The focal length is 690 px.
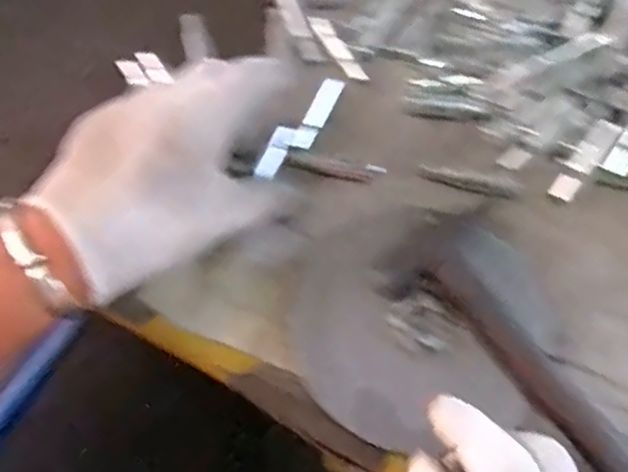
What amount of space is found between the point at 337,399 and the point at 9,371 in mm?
300

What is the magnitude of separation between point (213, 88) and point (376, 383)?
0.17 meters

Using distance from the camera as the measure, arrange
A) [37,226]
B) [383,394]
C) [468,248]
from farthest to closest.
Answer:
[468,248]
[383,394]
[37,226]

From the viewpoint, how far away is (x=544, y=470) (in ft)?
0.84

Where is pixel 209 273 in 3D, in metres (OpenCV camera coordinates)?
(-0.055, 0.020, 0.366)

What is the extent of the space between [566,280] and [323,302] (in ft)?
0.43

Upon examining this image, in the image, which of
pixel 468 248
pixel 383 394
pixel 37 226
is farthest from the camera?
pixel 468 248

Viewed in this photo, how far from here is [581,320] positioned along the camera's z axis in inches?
14.16

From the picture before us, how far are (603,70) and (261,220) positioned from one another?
0.21 m

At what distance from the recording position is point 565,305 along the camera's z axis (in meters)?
0.36

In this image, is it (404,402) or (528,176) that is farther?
(528,176)

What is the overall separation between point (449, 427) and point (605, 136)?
0.21m

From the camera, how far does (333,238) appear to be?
0.37m

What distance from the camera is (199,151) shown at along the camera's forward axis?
0.33 meters

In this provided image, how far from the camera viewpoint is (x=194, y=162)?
1.092ft

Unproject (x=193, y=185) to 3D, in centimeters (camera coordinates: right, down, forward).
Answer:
(-5.9, -2.4, 33.5)

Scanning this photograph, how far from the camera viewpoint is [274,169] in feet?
1.27

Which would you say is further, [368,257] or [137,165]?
[368,257]

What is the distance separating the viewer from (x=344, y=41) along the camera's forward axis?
0.42 meters

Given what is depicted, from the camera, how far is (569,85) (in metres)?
0.39

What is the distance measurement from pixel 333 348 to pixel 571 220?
5.94 inches

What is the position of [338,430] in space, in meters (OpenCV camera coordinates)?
(0.012, 0.095, 0.337)
